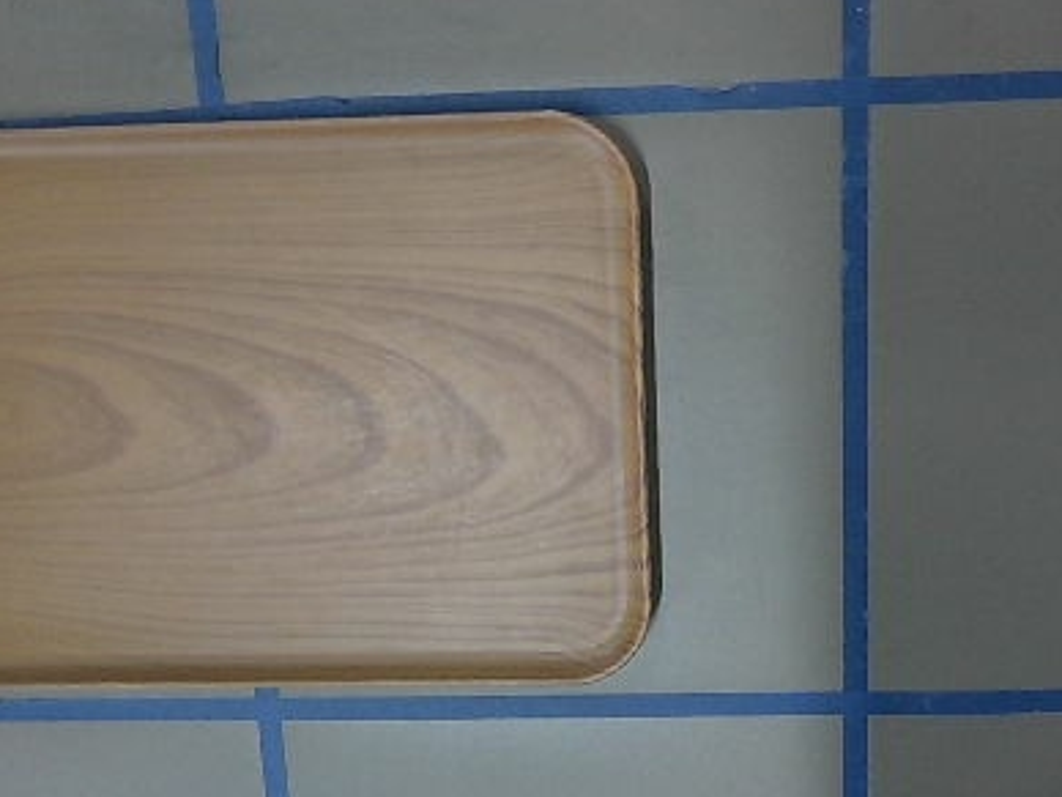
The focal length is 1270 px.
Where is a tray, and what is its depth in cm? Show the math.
Pixel: (250, 403)
Edge pixels: (239, 123), (257, 681)
Size in pixels = √((257 - 239)² + (681 - 123)²) = 558 px
Real size ≈ 22.5 cm
Distance from the camera = focal length · real size / size in pixels = 1270 · 22.5 / 558 = 51.2 cm
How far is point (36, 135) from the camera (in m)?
0.487
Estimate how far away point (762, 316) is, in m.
0.487
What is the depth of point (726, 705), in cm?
51.8
